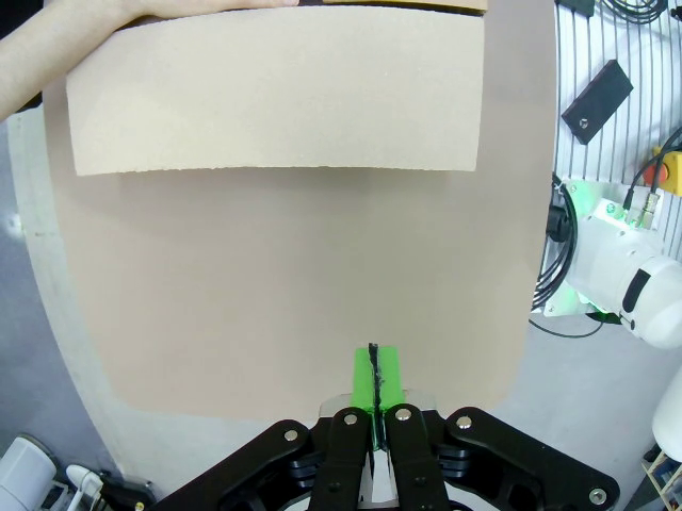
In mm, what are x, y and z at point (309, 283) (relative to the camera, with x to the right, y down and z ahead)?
(-33, 27, 429)

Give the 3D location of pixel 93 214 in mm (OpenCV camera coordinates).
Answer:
(-295, -54, 397)

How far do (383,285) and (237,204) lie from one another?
18.3cm

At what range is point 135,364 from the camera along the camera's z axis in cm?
47.9

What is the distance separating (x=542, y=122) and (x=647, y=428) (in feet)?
8.18

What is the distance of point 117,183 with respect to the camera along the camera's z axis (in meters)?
0.38

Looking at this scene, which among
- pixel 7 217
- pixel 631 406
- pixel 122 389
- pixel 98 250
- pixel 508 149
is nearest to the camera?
pixel 508 149

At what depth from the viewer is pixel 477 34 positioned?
221 mm

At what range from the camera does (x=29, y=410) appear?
1.78 m

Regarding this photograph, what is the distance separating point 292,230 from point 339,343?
0.15m

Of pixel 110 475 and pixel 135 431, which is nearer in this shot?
pixel 135 431

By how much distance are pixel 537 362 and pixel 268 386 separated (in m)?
1.35

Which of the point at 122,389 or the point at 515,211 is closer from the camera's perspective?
the point at 515,211

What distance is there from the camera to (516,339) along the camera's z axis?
0.46m

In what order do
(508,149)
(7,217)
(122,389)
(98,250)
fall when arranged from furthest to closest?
(7,217) → (122,389) → (98,250) → (508,149)

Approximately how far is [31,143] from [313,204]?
5.118 ft

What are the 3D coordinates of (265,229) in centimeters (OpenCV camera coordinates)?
(-7.8, -3.2, 40.6)

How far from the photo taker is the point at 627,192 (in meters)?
0.51

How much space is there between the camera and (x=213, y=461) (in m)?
1.81

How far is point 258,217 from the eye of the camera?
1.316 ft

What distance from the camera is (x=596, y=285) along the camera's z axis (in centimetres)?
48.1

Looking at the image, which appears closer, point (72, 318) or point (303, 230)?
point (303, 230)

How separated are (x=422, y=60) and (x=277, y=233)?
24.1 cm
